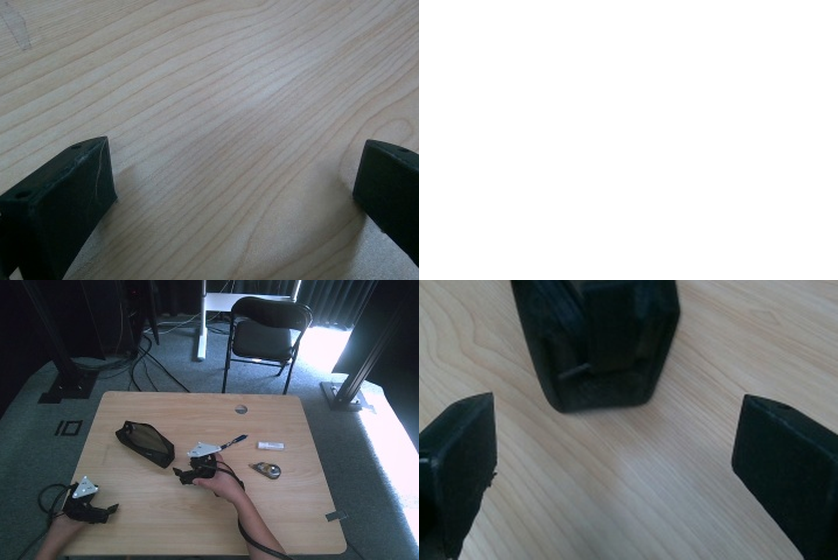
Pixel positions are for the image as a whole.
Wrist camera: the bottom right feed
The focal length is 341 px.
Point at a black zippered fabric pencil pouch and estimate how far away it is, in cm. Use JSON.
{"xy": [594, 313], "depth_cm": 13.3}
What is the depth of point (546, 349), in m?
0.146
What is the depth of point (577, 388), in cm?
16.5
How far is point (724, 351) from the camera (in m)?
0.211
